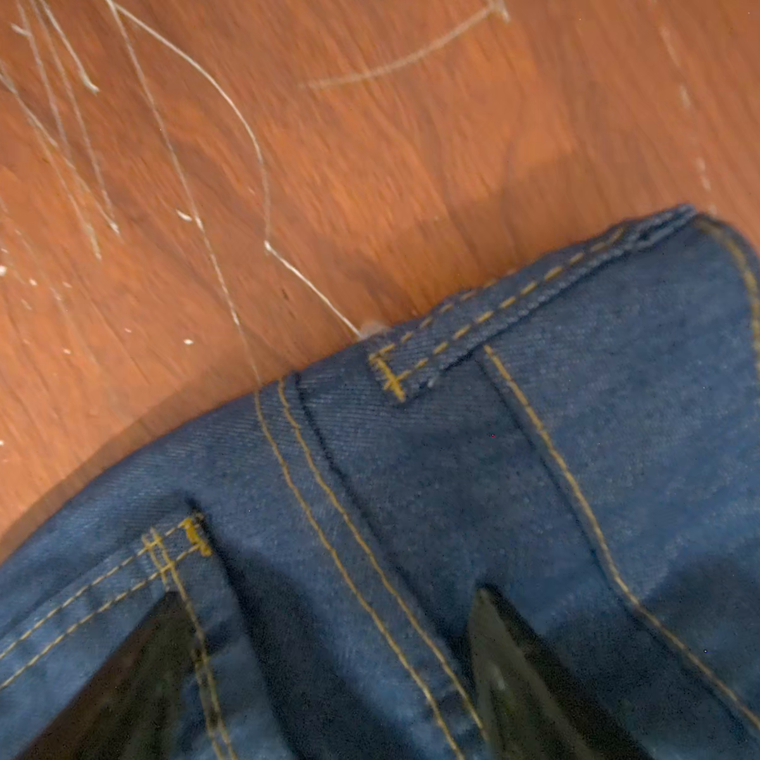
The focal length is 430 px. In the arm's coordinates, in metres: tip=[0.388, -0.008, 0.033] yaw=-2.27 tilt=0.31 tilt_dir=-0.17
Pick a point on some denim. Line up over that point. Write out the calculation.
Denim: at (600, 526)
Going straight down, the gripper lands at: (325, 614)
Error right in the picture ≈ 0.056 m
Error up in the picture ≈ 0.021 m
Picture right, in the arm's axes = (cos(yaw), sin(yaw)) = (cos(-2.27), sin(-2.27)) = (-0.644, -0.765)
Picture up, in the arm's axes = (-sin(yaw), cos(yaw)) = (0.765, -0.644)
Move = error right * picture right + error up * picture up = 0.056 * (-0.644, -0.765) + 0.021 * (0.765, -0.644) = (-0.020, -0.056) m
Target = tip + move = (0.388, -0.008) + (-0.020, -0.056) = (0.368, -0.064) m
Distance to move = sqrt((-0.020)^2 + (-0.056)^2) = 0.059 m
Lined up already (within 0.02 m)? 0.059 >= 0.02, so no
